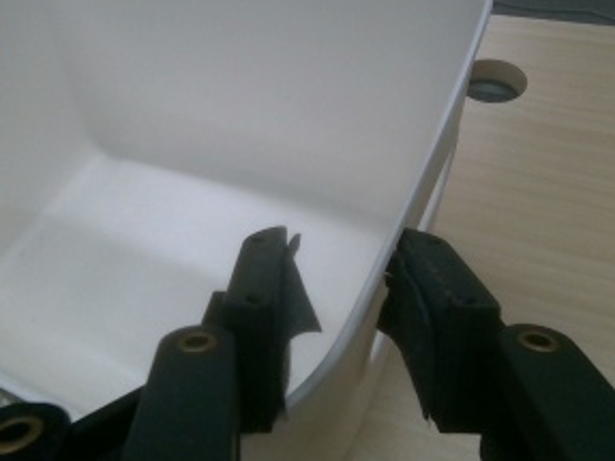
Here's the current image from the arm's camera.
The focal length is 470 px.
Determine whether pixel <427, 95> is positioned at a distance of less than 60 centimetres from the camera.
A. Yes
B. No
A.
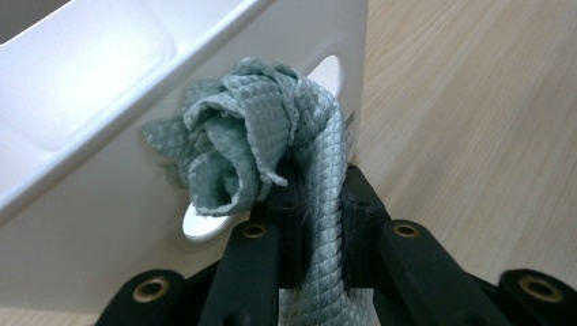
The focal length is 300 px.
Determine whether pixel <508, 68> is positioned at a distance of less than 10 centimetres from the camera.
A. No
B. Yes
A.
